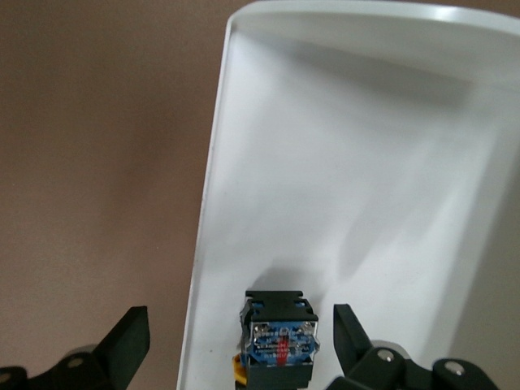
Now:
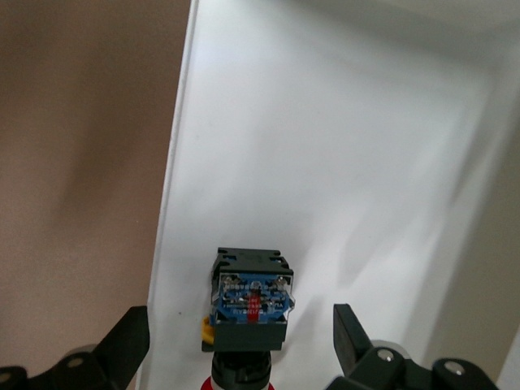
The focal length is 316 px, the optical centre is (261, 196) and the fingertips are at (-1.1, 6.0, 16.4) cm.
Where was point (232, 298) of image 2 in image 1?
[263, 344]
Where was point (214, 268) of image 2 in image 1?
[244, 313]
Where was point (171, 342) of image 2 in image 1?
[204, 378]
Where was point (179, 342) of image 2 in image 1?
[211, 378]
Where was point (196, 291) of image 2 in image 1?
[225, 329]
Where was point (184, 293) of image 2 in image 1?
[214, 331]
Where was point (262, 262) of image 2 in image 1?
[288, 307]
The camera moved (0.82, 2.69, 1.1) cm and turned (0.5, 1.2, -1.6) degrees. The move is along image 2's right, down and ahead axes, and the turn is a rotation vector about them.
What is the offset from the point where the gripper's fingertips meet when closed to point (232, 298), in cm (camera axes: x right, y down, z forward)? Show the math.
Match in image 1: (263, 344)
Lens distortion: small
With the camera's turn undone = (263, 344) rotated by (-0.5, -1.2, 1.6) degrees = (252, 347)
Shift in y = 347 - 298 = 49 px
Pixels from centre = 347 - 196 = 151 px
Depth = (focal length * move down - pixels from centre * move ahead) / shift = (316 * 2.69 - 151 * 1.1) / 49 = (850.04 - 166.1) / 49 = 683.94 / 49 = 14.0 cm
Right of the camera = (x - centre x) * depth / focal length = (232 - 261) * 14.0 / 316 = -1.3 cm
Down from the camera = (y - centre y) * depth / focal length = (298 - 196) * 14.0 / 316 = 4.5 cm
From the fingertips = (right, down, depth) - fingertips = (-1.3, 4.5, 14.0) - (-1.1, 6.0, 16.4) = (-0.2, -1.5, -2.4) cm
Between the fingers? maybe
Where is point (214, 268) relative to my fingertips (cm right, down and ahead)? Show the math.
Match in image 1: (244, 313)
Lens distortion: small
With the camera's turn undone = (244, 313) rotated by (-0.5, -1.2, 1.6) degrees = (234, 316)
Shift in y = 316 - 268 = 48 px
Pixels from centre = 316 - 196 = 120 px
Depth = (focal length * move down - pixels from centre * move ahead) / shift = (316 * 2.69 - 120 * 1.1) / 48 = (850.04 - 132) / 48 = 718.04 / 48 = 15.0 cm
Right of the camera = (x - centre x) * depth / focal length = (214 - 261) * 15.0 / 316 = -2.2 cm
Down from the camera = (y - centre y) * depth / focal length = (268 - 196) * 15.0 / 316 = 3.4 cm
From the fingertips = (right, down, depth) - fingertips = (-2.2, 3.4, 15.0) - (-1.1, 6.0, 16.4) = (-1.1, -2.6, -1.4) cm
Between the fingers? no
